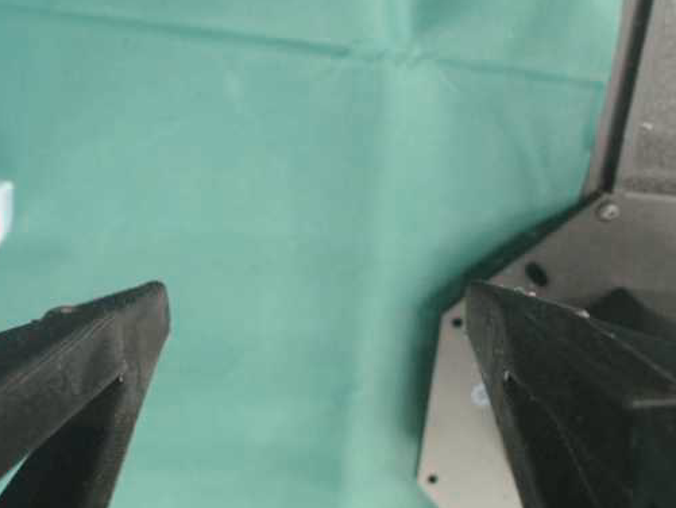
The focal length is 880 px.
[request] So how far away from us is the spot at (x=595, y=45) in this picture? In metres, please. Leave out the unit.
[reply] 0.366
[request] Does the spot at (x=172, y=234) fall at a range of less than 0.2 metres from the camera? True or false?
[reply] false
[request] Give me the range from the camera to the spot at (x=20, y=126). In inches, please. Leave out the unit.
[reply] 14.5
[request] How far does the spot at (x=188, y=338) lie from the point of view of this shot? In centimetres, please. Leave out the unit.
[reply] 40.1
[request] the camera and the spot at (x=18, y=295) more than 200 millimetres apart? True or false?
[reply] true
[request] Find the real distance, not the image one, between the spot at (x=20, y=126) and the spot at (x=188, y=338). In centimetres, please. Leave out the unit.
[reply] 11.7
